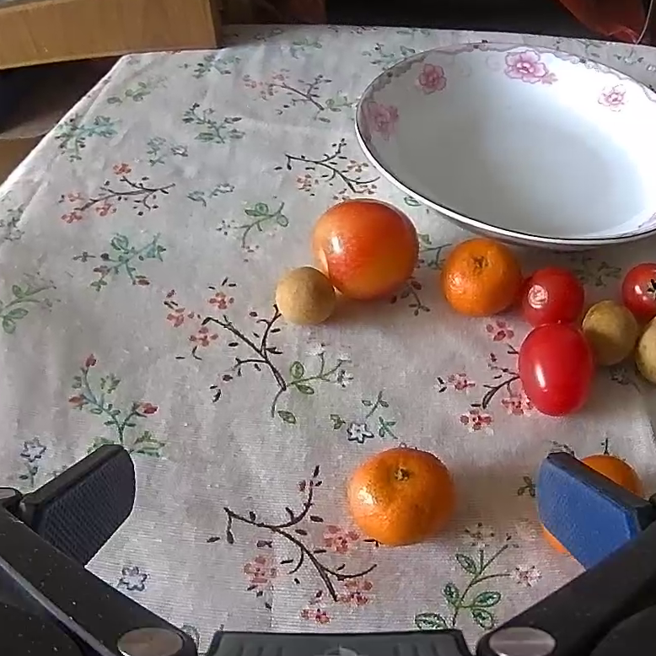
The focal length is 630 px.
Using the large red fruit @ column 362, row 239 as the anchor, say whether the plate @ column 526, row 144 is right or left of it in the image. right
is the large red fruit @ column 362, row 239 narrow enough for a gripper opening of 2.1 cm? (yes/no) No.
